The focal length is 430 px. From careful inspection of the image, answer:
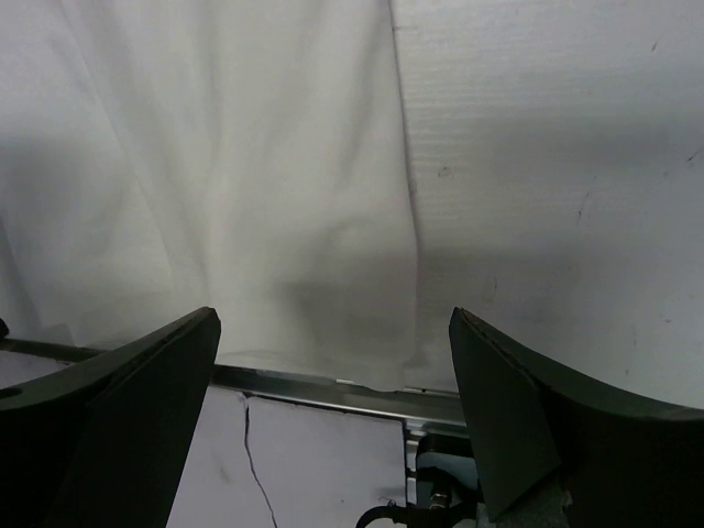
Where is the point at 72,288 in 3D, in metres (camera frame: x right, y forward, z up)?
(-0.160, 0.244, -0.010)

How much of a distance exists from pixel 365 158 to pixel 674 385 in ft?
0.50

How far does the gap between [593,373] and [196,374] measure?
0.15 metres

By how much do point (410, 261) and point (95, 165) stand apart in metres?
0.15

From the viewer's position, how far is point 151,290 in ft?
0.74

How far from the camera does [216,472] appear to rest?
285 millimetres

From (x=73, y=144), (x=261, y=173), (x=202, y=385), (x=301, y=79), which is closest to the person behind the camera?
(x=202, y=385)

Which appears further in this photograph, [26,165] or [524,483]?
[26,165]

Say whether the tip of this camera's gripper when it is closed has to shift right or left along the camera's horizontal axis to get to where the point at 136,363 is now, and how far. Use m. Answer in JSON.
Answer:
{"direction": "left", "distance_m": 0.041}

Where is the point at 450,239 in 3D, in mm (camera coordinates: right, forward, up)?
(38, 167, 12)

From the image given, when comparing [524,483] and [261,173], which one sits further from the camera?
[261,173]

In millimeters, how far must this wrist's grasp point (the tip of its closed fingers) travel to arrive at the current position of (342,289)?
44

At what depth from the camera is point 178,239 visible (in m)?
0.20

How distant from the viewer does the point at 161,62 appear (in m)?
0.17

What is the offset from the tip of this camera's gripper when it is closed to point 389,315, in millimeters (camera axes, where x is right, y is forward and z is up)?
(23, 42, -3)

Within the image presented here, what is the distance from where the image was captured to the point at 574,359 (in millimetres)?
177

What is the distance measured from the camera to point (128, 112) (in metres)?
0.18

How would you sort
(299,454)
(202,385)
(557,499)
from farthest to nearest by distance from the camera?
(299,454)
(202,385)
(557,499)

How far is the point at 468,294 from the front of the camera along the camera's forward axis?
0.18 m

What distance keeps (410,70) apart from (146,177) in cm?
12.5

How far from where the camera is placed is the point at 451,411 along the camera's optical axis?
0.684 feet

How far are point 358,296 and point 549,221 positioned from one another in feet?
0.27

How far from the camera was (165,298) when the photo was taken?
226mm

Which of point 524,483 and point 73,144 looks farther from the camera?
point 73,144

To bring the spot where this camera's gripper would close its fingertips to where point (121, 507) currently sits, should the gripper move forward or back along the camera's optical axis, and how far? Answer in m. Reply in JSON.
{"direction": "back", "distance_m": 0.061}

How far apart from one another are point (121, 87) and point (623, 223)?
0.656ft

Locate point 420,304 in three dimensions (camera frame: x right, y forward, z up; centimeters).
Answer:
(2.9, 18.5, -1.4)
